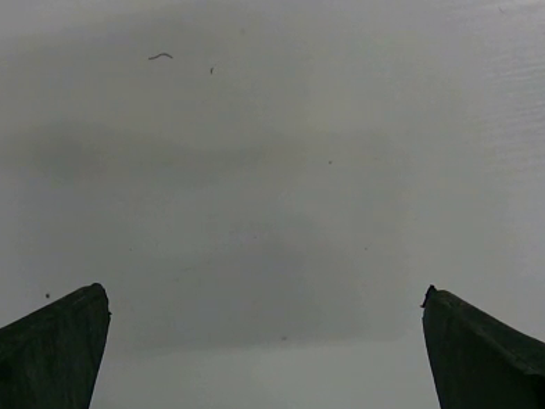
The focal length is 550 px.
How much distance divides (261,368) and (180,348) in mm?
41

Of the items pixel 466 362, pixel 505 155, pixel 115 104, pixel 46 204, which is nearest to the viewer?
pixel 466 362

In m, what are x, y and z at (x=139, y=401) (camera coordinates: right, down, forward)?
(-0.070, 0.103, 0.281)

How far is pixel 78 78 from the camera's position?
0.228 metres

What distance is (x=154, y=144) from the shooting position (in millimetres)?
231

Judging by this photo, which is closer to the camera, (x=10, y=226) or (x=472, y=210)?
(x=472, y=210)

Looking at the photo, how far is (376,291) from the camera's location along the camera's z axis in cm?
23.5

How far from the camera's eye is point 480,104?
20.3 cm

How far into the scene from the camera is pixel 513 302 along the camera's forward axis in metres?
0.226

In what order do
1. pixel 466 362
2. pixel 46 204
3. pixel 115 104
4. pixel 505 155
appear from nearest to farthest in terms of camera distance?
pixel 466 362
pixel 505 155
pixel 115 104
pixel 46 204

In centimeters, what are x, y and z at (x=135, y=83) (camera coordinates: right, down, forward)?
(-5.5, -4.9, 22.4)

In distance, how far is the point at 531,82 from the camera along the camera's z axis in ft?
0.646

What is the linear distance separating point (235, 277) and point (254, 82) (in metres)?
0.087

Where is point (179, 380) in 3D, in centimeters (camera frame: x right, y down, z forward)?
(-4.7, 8.9, 27.1)

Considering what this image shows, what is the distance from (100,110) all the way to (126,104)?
1.2 cm

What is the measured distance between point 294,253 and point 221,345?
6.3cm

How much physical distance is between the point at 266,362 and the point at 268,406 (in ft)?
0.088

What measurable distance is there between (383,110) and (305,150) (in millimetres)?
34

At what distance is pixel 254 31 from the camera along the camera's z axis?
209 mm

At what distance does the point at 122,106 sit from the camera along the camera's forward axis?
228mm

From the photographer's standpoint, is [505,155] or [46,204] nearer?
[505,155]

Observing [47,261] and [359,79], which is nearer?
[359,79]

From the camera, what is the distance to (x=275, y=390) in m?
0.262
